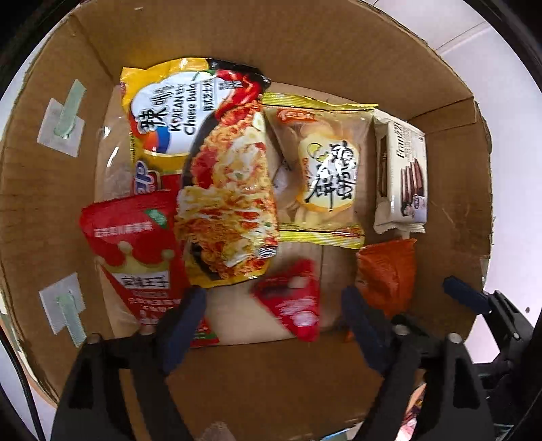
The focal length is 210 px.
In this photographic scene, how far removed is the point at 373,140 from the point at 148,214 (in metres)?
0.199

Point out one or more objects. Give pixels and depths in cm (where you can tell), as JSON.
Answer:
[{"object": "open cardboard box", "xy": [305, 44]}, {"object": "yellow cracker bag", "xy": [322, 176], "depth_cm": 12.7}, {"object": "small red packet", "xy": [291, 299], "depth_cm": 15.4}, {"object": "red crown packet", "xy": [136, 244], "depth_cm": 8.8}, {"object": "noodle packet", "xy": [220, 190], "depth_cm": 11.3}]

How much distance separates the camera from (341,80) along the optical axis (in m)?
0.140

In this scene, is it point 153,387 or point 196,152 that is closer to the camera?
point 153,387

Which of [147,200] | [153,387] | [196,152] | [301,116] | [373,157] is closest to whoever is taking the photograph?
[153,387]

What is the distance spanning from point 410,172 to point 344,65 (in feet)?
0.372

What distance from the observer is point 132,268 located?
0.094 metres

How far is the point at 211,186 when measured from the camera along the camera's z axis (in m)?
0.111

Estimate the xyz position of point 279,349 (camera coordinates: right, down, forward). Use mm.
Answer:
(6, 104, 161)

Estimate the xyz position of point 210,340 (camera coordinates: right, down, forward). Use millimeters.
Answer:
(-52, 91, 150)

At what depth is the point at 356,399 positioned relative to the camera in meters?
0.094

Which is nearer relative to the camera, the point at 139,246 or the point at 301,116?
the point at 139,246

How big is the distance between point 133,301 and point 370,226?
0.205 m

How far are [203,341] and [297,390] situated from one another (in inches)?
3.34

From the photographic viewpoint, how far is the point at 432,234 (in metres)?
0.175

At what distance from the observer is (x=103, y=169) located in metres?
0.123

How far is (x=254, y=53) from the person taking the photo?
110 millimetres

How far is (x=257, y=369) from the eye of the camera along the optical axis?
134 mm
